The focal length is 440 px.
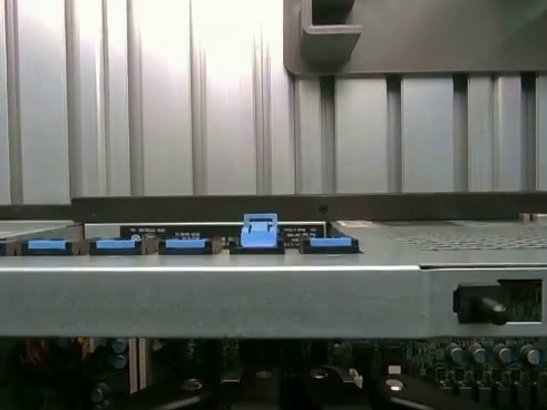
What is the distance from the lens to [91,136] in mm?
267

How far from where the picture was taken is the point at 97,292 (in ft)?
0.332

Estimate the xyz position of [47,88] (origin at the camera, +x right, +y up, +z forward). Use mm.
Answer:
(-141, 73, 266)

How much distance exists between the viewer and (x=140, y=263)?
0.350 feet

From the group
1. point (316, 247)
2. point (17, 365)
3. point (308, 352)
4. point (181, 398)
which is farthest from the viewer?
point (308, 352)

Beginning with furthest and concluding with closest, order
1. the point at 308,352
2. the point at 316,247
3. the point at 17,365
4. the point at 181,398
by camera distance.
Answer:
the point at 308,352 > the point at 17,365 > the point at 316,247 > the point at 181,398

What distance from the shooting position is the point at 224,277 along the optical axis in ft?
0.330

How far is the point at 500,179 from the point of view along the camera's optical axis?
264 millimetres

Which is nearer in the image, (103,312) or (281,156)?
(103,312)

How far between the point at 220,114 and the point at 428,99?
12.5cm

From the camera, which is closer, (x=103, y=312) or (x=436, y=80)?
(x=103, y=312)

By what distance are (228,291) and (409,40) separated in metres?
0.217

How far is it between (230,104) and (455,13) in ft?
0.467

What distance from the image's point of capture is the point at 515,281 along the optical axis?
0.101 m

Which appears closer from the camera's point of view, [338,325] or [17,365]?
[338,325]

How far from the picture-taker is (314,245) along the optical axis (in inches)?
4.77

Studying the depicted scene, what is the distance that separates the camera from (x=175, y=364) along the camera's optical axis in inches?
9.94

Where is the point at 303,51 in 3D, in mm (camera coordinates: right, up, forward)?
(17, 87, 251)

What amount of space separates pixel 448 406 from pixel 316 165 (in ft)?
0.609

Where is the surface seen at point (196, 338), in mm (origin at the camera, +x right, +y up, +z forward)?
(-18, -31, 101)

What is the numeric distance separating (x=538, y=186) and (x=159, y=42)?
243 millimetres

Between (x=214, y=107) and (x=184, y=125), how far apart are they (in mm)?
21

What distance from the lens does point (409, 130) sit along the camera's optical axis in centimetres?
26.5
